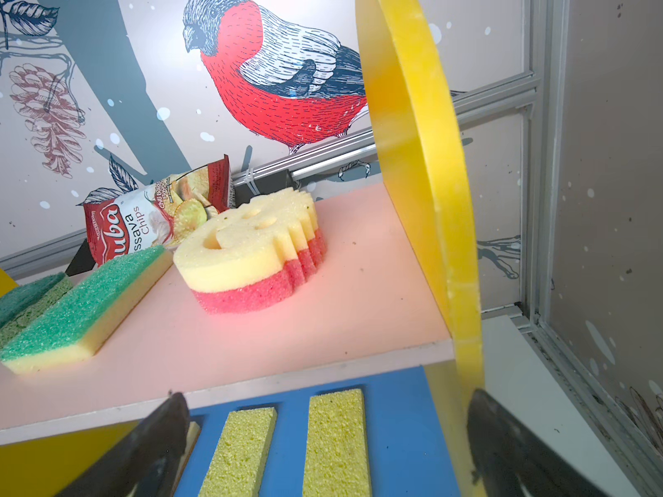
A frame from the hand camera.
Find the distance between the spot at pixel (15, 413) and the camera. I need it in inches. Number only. 6.6
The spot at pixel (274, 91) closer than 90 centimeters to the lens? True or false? true
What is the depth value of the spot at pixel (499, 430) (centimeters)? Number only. 7.8
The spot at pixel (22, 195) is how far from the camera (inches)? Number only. 20.9
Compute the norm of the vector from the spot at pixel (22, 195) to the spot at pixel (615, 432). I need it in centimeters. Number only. 108.7
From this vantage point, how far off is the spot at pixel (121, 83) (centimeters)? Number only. 44.7
